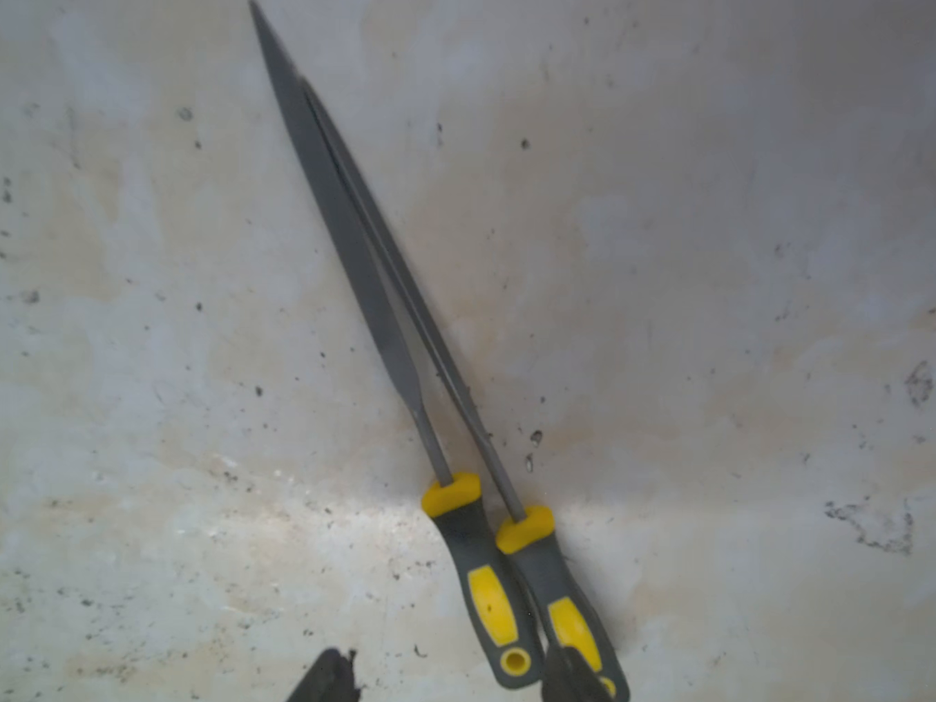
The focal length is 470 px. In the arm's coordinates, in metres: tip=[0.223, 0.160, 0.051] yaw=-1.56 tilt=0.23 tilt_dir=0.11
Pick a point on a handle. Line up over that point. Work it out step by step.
Handle: at (494, 598)
Going straight down, the gripper lands at: (457, 554)
Error right in the picture: about 0.011 m
Error up in the picture: about -0.012 m
Picture right, in the arm's axes = (cos(yaw), sin(yaw)) = (cos(-1.56), sin(-1.56)) = (0.011, -1.000)
Picture up, in the arm's axes = (-sin(yaw), cos(yaw)) = (1.000, 0.011)
Move = error right * picture right + error up * picture up = 0.011 * (0.011, -1.000) + (-0.012) * (1.000, 0.011) = (-0.012, -0.011) m
Goal = tip + move = (0.223, 0.160) + (-0.012, -0.011) = (0.211, 0.149) m
Length of the move = sqrt((-0.012)^2 + (-0.011)^2) = 0.016 m
Lined up to begin with (within 0.02 m)? 0.016 < 0.02, so yes
